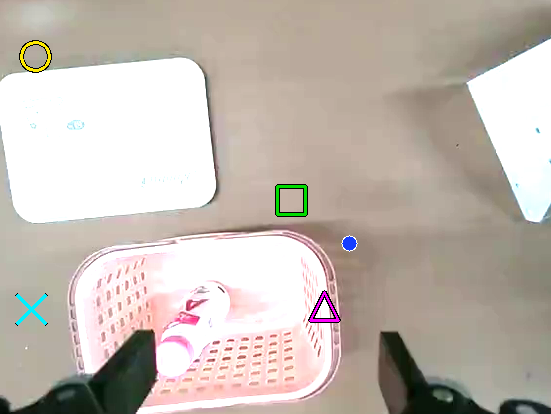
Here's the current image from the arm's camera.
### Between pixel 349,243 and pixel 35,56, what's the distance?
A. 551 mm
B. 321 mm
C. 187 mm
A

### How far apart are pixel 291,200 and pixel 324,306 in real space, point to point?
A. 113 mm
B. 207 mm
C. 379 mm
B

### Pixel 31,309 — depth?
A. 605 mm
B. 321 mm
A

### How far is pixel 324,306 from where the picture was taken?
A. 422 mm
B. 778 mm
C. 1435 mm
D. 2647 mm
A

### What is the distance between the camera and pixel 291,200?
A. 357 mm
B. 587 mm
B

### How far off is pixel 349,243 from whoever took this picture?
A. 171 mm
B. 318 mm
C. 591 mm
C

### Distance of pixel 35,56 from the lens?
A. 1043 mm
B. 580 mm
B

